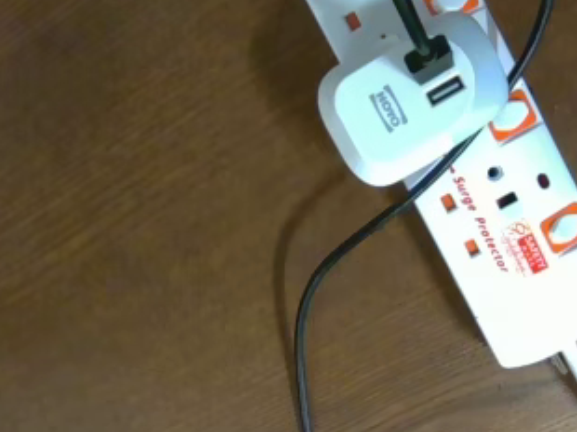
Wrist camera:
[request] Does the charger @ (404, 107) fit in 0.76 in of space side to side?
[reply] No.
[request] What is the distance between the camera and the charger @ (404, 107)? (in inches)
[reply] 9 in.
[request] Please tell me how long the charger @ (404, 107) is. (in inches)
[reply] 3 in.
